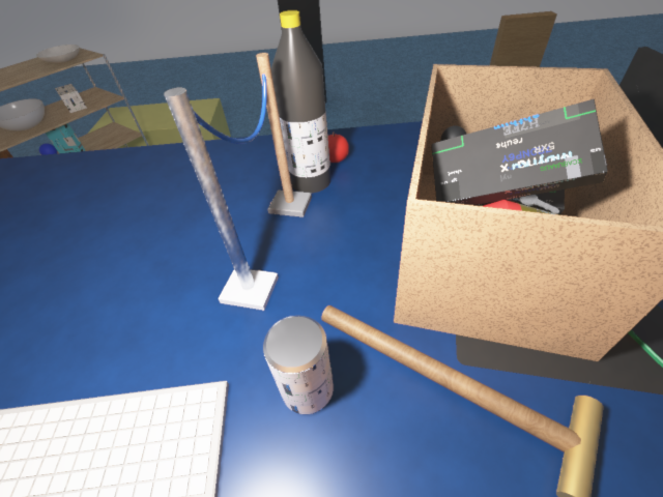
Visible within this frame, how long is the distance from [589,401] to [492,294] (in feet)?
0.51

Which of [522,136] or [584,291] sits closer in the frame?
[584,291]

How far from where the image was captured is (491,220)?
34.0cm

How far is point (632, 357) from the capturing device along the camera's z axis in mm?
451

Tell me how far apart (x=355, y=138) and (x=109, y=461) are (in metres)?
0.77

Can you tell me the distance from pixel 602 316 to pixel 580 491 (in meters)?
0.18

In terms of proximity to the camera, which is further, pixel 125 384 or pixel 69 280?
pixel 69 280

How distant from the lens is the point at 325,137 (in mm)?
675

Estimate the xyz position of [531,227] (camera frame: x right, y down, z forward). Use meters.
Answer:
(0.190, -0.020, 0.334)

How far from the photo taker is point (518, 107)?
0.61m

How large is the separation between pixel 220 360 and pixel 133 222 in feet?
1.28

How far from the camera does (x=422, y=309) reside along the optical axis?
46.9cm

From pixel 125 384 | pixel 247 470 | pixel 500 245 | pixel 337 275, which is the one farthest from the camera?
pixel 337 275

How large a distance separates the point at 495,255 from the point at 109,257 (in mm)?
637

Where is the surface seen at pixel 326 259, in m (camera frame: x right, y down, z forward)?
(-0.008, 0.019, 0.604)

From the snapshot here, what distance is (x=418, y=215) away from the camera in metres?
0.36

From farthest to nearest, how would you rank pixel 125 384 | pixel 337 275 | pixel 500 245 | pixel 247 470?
pixel 337 275
pixel 125 384
pixel 247 470
pixel 500 245

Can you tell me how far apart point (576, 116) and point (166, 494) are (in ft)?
1.94

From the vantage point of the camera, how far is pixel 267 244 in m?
0.64

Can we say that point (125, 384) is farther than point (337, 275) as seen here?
No

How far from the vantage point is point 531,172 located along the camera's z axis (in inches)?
15.72

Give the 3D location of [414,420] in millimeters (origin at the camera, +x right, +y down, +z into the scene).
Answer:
(98, 203, 416)

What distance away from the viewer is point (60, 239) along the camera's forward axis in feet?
2.25
